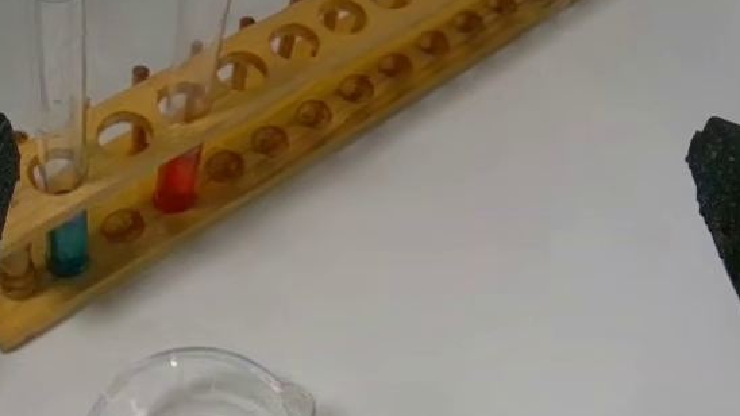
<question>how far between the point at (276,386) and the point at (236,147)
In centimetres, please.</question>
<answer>12.1 cm</answer>
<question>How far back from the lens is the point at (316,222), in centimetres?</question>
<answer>43.8 cm</answer>
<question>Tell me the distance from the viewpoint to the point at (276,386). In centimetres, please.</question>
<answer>38.7 cm</answer>
